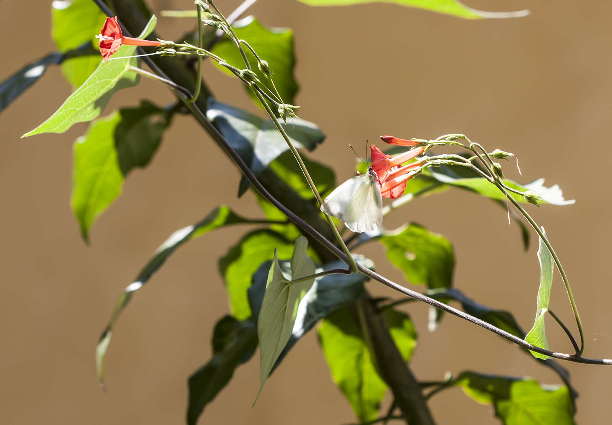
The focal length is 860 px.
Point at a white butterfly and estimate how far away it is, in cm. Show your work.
Location: (357, 203)
Endpoints: (336, 217), (379, 186)
Size in the image = √((379 − 336)² + (217 − 186)²) = 53 px
Real size ≈ 2.2 cm
Distance = focal length × real size ÷ size in the image = 860 × 2.2 ÷ 53 = 35.7 cm
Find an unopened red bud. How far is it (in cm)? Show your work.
Location: (399, 141)
Endpoints: (381, 138), (420, 144)
Size in the image = √((420 − 381)² + (144 − 138)²) = 39 px
Real size ≈ 1.8 cm
Distance = focal length × real size ÷ size in the image = 860 × 1.8 ÷ 39 = 39.7 cm
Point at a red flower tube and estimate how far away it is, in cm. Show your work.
Location: (117, 39)
Endpoints: (97, 36), (160, 43)
Size in the image = √((160 − 97)² + (43 − 36)²) = 63 px
Real size ≈ 2.6 cm
Distance = focal length × real size ÷ size in the image = 860 × 2.6 ÷ 63 = 35.5 cm
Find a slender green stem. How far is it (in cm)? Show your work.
Location: (308, 179)
Endpoints: (255, 90), (357, 271)
Size in the image = √((357 − 255)² + (271 − 90)²) = 208 px
Real size ≈ 8.0 cm
Distance = focal length × real size ÷ size in the image = 860 × 8.0 ÷ 208 = 33.1 cm
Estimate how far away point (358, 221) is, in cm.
34.6
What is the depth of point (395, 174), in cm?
37.4
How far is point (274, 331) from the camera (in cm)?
37.4
